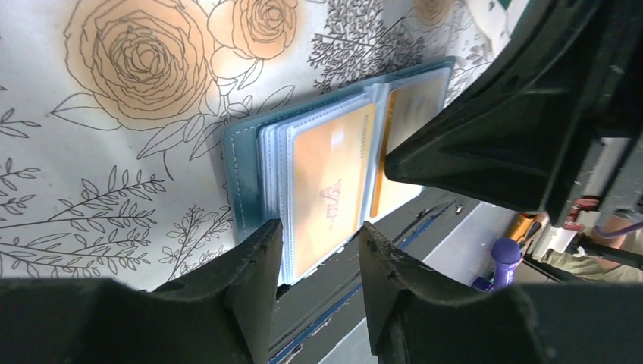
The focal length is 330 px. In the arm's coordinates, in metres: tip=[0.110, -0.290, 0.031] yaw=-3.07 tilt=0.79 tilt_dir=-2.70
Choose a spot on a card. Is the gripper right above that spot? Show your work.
Card: pixel (331, 147)
Where the gripper would land: (305, 216)
Offset right in the picture ≈ 0.017 m
Offset up in the picture ≈ 0.031 m
Picture right, in the arm's axes = (cos(yaw), sin(yaw)) = (cos(-3.07), sin(-3.07)) = (-0.997, -0.072)
Picture up, in the arm's axes = (-sin(yaw), cos(yaw)) = (0.072, -0.997)
Move = offset right * picture right + offset up * picture up = 0.017 * (-0.997, -0.072) + 0.031 * (0.072, -0.997) = (-0.015, -0.032) m
Goal = tip + move = (0.110, -0.290) + (-0.015, -0.032) = (0.095, -0.322) m
Length of the move = sqrt((-0.015)^2 + (-0.032)^2) = 0.035 m
Lined up (within 0.02 m)? 0.035 >= 0.02, so no
